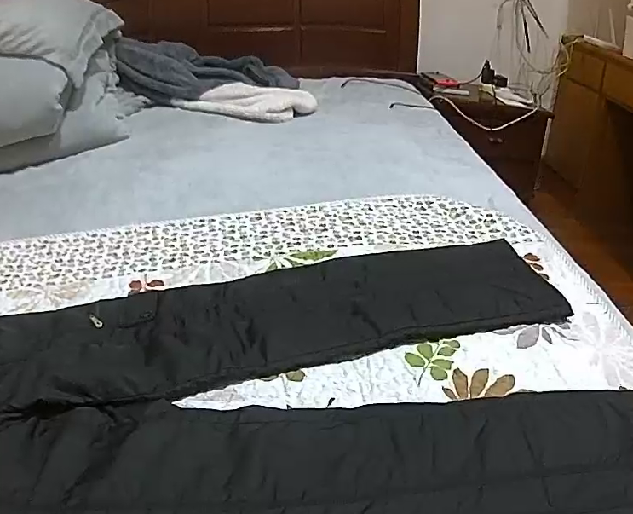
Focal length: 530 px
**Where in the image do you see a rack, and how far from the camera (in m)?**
Not in view

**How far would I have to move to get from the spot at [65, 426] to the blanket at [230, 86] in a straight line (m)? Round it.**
Approximately 1.2 m

